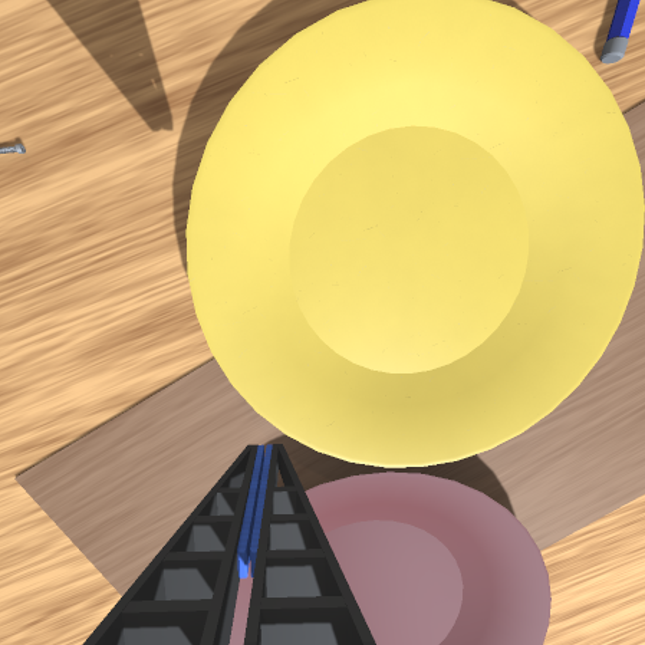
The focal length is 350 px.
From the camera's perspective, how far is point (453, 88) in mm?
181

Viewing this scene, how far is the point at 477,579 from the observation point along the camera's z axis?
26.3cm

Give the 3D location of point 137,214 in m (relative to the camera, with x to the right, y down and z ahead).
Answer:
(-0.103, -0.061, 0.187)

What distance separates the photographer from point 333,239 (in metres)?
0.198

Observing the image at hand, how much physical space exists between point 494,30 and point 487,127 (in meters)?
0.042

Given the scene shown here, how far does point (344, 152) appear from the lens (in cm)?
18.7

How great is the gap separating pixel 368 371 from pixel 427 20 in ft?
0.602

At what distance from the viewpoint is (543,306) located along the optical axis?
21.7cm

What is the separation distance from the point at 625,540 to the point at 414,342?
236mm

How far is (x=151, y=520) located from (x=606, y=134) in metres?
0.349

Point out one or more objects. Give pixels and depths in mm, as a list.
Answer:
- plate (415,229): 202 mm

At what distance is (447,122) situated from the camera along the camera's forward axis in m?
0.189

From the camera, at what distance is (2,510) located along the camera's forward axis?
0.219 metres

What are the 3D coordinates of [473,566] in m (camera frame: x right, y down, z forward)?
(0.105, 0.170, 0.260)

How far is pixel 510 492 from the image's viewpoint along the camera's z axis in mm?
258
